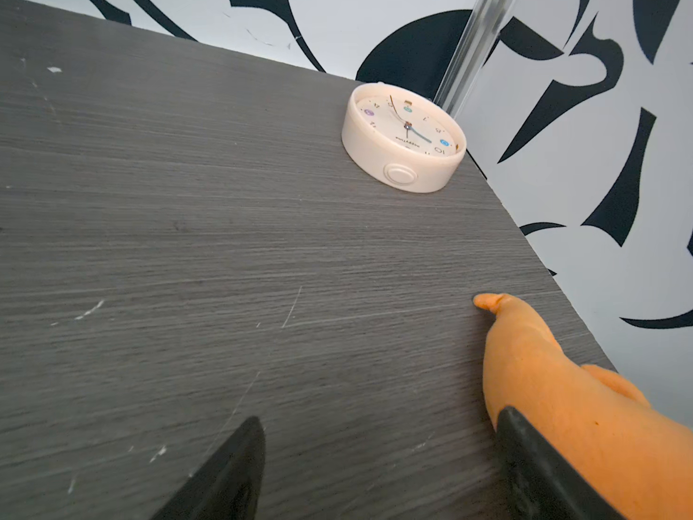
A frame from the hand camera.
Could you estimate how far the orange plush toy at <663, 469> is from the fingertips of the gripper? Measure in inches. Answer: 3.9 in
